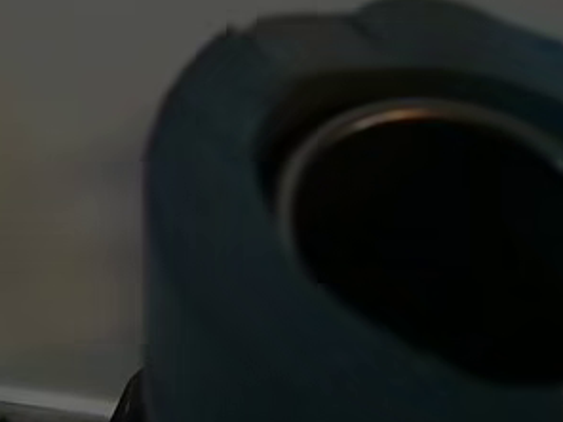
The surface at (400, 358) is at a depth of 9 cm.
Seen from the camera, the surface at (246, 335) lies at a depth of 9 cm.
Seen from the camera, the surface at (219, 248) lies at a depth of 9 cm.
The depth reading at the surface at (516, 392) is 8 cm.
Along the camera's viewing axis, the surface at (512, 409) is 8 cm out.
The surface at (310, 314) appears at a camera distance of 9 cm.
